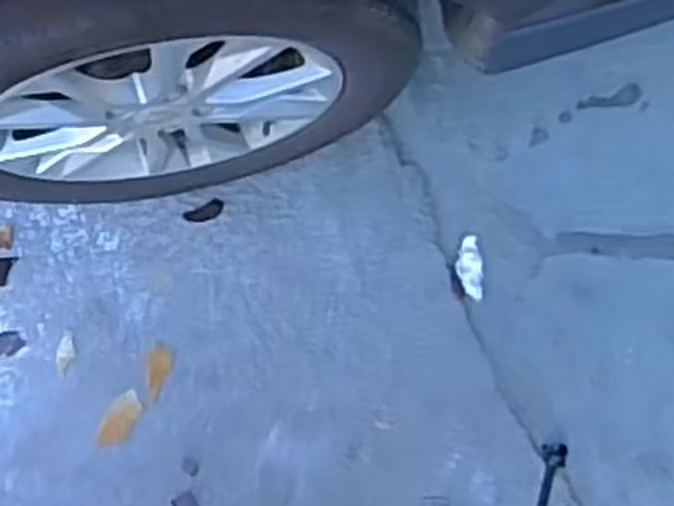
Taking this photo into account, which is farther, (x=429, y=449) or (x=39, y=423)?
(x=429, y=449)

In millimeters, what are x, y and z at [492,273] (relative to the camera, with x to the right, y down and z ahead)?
(235, 34, 1627)

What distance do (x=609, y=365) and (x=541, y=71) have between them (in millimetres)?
485

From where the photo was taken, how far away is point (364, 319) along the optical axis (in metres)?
1.54

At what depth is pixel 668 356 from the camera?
166.8 cm

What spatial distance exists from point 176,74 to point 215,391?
0.53 metres

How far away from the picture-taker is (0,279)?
140.1cm

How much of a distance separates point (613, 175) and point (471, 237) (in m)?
0.27

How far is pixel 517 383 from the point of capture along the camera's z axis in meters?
1.59

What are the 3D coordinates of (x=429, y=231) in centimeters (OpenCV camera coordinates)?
(13.8, -3.2, 161.1)

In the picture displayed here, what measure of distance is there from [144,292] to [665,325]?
0.83 meters

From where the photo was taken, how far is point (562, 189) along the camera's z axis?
5.578 feet

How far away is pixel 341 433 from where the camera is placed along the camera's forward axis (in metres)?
1.49

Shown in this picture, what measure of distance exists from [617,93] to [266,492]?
0.88 m

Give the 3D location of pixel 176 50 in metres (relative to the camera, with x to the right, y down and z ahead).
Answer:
(-0.171, -0.213, 1.051)

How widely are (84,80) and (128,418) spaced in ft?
1.78

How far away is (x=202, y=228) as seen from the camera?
1502 mm

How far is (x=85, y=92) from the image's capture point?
3.608 feet

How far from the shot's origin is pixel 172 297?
57.57 inches
